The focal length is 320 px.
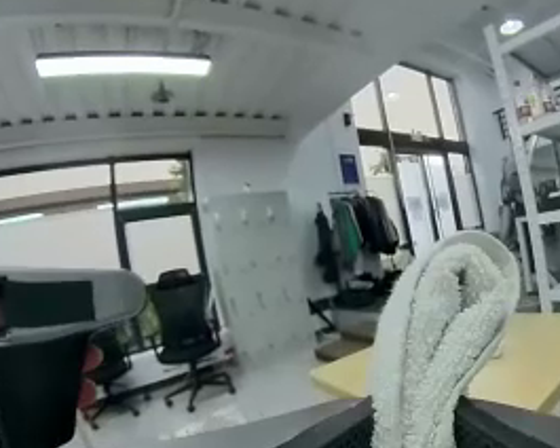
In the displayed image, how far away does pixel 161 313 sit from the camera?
3070 millimetres

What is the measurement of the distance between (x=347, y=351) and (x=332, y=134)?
10.351 ft

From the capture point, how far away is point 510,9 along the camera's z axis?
13.317 feet

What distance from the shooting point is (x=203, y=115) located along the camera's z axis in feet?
13.19

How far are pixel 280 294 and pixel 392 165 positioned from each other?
3219 mm

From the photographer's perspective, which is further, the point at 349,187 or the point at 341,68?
the point at 349,187

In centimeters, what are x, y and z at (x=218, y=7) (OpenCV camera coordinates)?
(-52.1, -148.1, 214.6)

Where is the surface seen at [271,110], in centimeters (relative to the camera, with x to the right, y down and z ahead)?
(-15.4, -141.0, 409.7)

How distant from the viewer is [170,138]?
161.21 inches

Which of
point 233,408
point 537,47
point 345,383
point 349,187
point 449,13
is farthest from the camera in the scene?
point 349,187

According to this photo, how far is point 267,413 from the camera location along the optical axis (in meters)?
2.22

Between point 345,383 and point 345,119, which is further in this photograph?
point 345,119

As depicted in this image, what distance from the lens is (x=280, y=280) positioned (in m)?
3.58

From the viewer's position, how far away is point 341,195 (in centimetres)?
441.0

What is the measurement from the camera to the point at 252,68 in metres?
3.09

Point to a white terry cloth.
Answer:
(438, 341)

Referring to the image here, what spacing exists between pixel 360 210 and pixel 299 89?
5.599ft

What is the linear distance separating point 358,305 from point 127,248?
2791 millimetres
